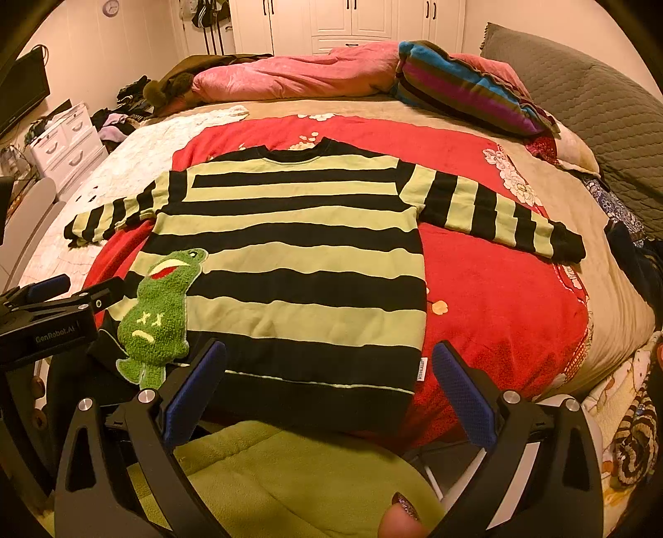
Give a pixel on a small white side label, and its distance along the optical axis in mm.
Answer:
(421, 369), 223 mm

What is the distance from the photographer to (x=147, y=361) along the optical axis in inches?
8.87

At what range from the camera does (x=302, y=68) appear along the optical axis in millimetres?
738

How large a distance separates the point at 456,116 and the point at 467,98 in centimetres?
9.1

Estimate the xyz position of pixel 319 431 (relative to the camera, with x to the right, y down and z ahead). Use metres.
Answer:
(-0.010, 0.166, 0.226)

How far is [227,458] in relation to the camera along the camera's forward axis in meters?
0.19

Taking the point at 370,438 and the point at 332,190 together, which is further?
the point at 332,190

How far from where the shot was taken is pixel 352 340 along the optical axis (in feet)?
0.82

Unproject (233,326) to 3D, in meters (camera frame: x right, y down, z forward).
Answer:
(-0.104, 0.059, 0.257)

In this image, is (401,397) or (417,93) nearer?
(401,397)

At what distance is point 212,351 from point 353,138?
557 millimetres

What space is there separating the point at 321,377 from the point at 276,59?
1172 mm

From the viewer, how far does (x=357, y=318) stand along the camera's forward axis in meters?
0.26

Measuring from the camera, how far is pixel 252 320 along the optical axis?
261 mm

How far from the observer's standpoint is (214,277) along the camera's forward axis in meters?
0.29

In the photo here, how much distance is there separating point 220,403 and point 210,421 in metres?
0.03

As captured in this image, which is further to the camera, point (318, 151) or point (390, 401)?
point (318, 151)

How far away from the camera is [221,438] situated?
20.3 cm
